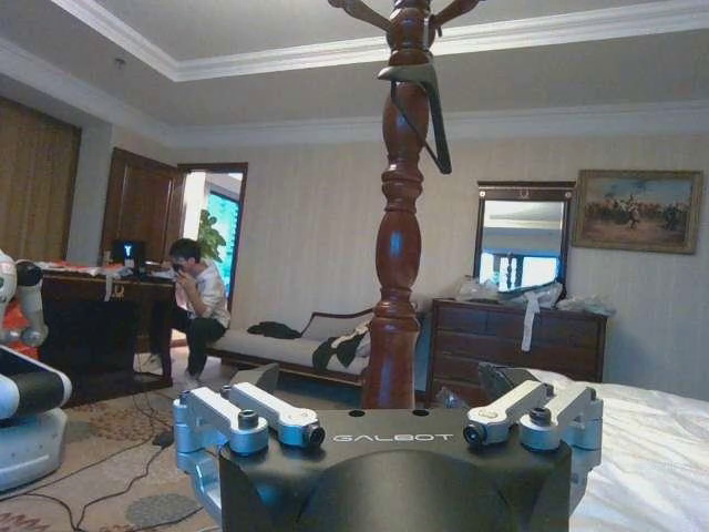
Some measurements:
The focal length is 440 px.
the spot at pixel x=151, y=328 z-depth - 334 centimetres.
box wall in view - No.
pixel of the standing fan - Not in the image.
